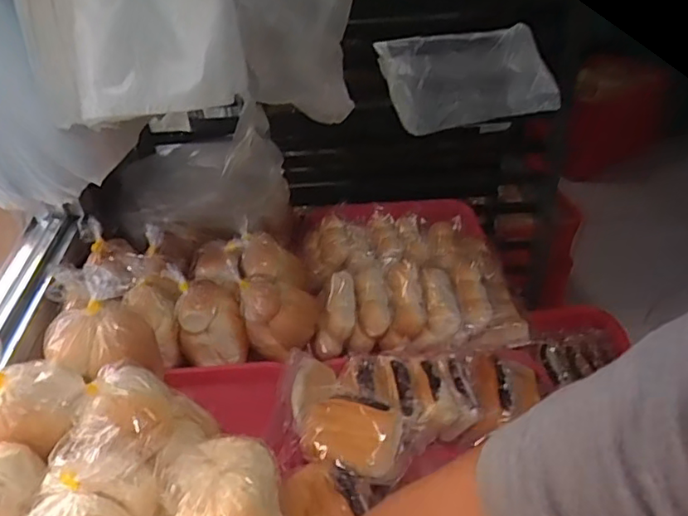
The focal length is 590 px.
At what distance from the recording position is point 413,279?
0.791 meters

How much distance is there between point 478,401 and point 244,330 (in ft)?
0.984

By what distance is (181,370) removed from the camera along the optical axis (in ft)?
2.430

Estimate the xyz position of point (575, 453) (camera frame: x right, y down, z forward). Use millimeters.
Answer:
(88, 74, 222)

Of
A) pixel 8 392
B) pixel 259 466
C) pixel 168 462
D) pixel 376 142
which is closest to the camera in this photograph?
pixel 168 462

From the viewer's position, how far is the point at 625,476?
0.672ft

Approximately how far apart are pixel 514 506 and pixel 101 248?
0.716 m

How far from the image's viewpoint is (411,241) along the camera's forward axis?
2.907ft

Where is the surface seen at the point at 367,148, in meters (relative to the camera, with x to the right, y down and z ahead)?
(0.051, -0.234, 1.259)

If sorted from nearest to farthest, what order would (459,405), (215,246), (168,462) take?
(168,462) → (459,405) → (215,246)

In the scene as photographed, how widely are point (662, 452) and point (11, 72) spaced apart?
1.721 feet

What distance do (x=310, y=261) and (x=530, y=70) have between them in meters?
0.432

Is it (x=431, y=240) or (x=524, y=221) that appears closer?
(x=431, y=240)

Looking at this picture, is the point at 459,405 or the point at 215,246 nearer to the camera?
the point at 459,405

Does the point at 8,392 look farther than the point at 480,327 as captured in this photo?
No

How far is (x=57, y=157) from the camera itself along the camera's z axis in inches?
20.77

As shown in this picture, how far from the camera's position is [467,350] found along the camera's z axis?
0.715 metres

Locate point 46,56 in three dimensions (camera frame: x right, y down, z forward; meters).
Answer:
(-0.247, -0.166, 0.485)

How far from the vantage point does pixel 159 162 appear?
0.921 meters

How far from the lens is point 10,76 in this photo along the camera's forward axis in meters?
0.484

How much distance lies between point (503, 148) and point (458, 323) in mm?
634

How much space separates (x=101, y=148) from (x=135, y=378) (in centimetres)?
22.8

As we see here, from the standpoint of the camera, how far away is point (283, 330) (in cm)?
75.2
